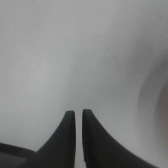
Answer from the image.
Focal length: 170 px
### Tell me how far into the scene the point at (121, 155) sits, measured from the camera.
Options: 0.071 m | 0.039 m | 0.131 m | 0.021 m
0.071 m

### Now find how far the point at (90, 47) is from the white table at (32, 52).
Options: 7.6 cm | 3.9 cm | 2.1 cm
7.6 cm

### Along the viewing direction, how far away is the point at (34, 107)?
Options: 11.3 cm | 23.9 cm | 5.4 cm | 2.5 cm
23.9 cm

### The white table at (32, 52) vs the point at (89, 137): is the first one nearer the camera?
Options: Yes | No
No

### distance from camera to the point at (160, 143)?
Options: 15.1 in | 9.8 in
9.8 in

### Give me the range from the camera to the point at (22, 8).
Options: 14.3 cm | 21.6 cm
21.6 cm

